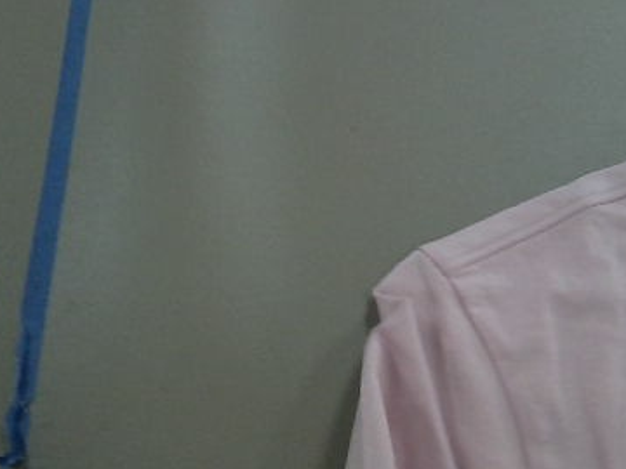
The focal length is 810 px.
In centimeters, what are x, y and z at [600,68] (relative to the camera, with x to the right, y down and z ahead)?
(12.4, -7.2, 35.0)

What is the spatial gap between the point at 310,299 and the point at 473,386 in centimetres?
6.9

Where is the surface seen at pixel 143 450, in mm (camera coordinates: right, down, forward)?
(-58, 74, 275)

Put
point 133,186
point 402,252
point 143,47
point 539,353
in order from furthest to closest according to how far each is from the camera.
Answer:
1. point 143,47
2. point 133,186
3. point 402,252
4. point 539,353

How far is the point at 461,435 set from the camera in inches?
10.52

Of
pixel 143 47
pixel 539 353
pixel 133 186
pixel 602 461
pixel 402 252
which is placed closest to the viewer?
pixel 602 461

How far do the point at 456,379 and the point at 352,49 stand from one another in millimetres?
161

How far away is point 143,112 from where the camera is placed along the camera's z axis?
1.155ft

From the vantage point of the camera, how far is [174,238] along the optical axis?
31.9cm

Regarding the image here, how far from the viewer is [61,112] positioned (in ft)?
1.165

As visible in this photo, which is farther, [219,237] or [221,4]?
[221,4]

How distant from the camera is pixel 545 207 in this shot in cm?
31.3

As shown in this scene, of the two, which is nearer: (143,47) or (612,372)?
(612,372)

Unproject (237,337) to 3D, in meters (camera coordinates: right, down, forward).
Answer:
(-0.028, 0.038, 0.295)

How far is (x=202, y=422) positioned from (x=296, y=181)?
0.344 ft

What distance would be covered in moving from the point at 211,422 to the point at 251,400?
0.016 metres

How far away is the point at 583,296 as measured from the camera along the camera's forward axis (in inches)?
11.49

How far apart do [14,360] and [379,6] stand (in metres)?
0.218

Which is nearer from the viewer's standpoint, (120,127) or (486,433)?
(486,433)

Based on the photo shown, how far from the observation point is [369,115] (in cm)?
34.5

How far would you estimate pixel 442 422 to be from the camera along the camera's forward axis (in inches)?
10.61

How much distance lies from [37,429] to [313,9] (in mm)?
217

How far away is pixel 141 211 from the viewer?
327 millimetres
